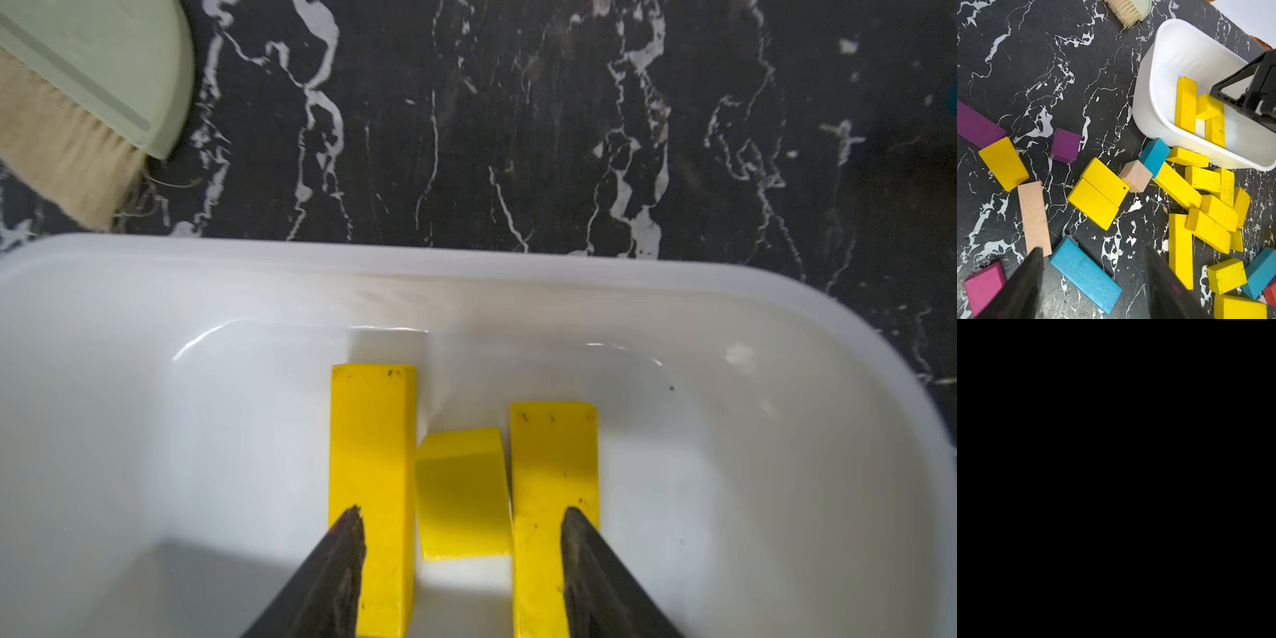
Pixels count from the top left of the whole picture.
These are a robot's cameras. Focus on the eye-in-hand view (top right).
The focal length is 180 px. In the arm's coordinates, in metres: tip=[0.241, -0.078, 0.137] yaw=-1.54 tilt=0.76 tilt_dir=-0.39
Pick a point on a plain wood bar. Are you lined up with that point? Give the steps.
Plain wood bar: pixel (1033, 218)
Spot straight below the gripper: (1055, 224)
Offset right in the picture ≈ -0.026 m
Offset up in the picture ≈ 0.008 m
Picture right, in the arm's axes = (cos(yaw), sin(yaw)) = (cos(-1.54), sin(-1.54)) = (0.031, -1.000)
Picture up, in the arm's axes = (-sin(yaw), cos(yaw)) = (1.000, 0.031)
Move = offset right × picture right + offset up × picture up = -0.026 × (0.031, -1.000) + 0.008 × (1.000, 0.031) = (0.007, 0.026) m
Goal = tip + move = (0.241, -0.078) + (0.007, 0.026) = (0.248, -0.052) m
Distance to move = √(0.007² + 0.026²) = 0.027 m
Lined up (within 0.02 m)? 0.027 ≥ 0.02, so no
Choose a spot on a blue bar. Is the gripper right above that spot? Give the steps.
Blue bar: pixel (1085, 274)
Spot straight below the gripper: (1055, 224)
Offset right in the picture ≈ 0.033 m
Offset up in the picture ≈ -0.049 m
Picture right, in the arm's axes = (cos(yaw), sin(yaw)) = (cos(-1.54), sin(-1.54)) = (0.031, -1.000)
Picture up, in the arm's axes = (-sin(yaw), cos(yaw)) = (1.000, 0.031)
Move = offset right × picture right + offset up × picture up = 0.033 × (0.031, -1.000) + (-0.049) × (1.000, 0.031) = (-0.048, -0.035) m
Goal = tip + move = (0.241, -0.078) + (-0.048, -0.035) = (0.193, -0.113) m
Distance to move = √((-0.048)² + (-0.035)²) = 0.059 m
Lined up (within 0.02 m)? 0.059 ≥ 0.02, so no
